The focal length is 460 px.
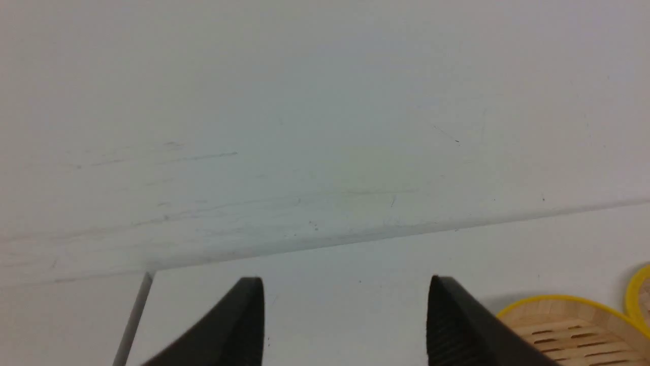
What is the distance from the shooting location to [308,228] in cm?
85.7

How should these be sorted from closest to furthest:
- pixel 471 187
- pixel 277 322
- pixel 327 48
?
pixel 327 48, pixel 277 322, pixel 471 187

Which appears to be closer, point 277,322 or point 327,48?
point 327,48

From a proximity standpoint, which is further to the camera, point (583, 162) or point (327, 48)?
point (583, 162)

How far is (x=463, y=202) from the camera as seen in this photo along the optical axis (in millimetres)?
837

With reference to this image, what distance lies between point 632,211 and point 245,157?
2.286ft

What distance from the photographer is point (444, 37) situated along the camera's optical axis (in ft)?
2.14

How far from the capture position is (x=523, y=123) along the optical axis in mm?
744

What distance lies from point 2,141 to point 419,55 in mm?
657

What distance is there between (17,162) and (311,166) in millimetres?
477

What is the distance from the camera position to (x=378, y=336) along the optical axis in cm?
68.6

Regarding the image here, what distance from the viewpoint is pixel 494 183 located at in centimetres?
81.4

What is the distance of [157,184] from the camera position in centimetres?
78.1

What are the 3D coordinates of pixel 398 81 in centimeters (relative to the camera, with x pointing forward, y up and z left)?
(68.9, 16.1, -10.6)

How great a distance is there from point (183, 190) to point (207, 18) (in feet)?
0.98

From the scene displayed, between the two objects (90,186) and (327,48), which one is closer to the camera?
(327,48)

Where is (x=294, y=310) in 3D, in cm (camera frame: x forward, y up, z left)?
(74.5, -19.8, 5.4)

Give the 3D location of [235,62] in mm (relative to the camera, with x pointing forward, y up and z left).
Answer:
(659, 180, 131)

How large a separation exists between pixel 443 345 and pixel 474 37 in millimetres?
632

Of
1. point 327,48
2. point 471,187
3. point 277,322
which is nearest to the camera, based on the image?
point 327,48

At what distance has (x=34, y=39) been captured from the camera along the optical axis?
24.78 inches

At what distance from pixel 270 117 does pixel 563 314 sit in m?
0.51

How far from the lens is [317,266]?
32.11 inches
